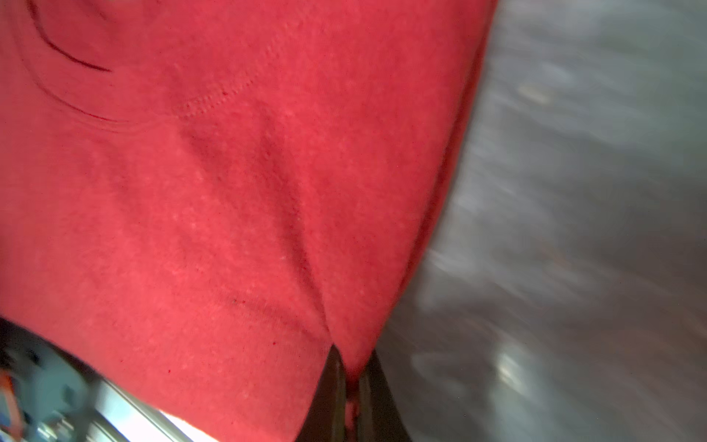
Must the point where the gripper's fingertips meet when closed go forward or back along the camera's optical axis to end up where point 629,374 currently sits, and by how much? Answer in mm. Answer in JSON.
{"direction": "back", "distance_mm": 19}

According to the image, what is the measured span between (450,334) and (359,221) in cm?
5.0

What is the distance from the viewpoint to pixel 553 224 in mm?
80

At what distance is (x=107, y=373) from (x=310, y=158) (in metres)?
0.16

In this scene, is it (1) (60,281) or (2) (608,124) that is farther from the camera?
(1) (60,281)

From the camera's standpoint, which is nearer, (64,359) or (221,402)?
(221,402)

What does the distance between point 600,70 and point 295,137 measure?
0.326ft

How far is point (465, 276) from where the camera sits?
0.288ft

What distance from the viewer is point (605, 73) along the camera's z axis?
75mm

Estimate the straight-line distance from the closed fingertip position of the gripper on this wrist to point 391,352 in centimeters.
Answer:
1.6

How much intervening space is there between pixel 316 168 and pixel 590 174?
0.09 metres

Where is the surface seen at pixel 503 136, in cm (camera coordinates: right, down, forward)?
(5.2, -2.5, 8.3)

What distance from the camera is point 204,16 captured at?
0.338 feet

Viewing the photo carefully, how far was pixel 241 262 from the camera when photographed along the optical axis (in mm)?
102

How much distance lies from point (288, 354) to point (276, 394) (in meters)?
0.02

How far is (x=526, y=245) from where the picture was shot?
0.08 meters

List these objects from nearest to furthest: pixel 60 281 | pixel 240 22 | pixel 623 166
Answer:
pixel 623 166
pixel 240 22
pixel 60 281

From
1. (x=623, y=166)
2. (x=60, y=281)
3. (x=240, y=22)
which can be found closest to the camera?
(x=623, y=166)

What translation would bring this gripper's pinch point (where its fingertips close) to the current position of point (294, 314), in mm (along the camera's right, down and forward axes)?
(-23, -14, 7)

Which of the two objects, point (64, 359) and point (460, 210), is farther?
point (64, 359)

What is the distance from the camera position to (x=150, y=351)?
0.392ft

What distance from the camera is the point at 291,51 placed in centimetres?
9.3

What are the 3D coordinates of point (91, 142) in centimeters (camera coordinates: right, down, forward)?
(-13.2, -3.6, 12.7)

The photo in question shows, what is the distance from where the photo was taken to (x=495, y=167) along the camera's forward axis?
0.276 feet

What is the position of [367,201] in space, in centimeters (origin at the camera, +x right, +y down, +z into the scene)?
(0.7, -0.6, 9.2)

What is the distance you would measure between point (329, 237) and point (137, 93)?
4.46 inches

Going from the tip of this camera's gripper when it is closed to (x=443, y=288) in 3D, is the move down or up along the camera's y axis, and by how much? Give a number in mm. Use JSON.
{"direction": "up", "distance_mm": 27}
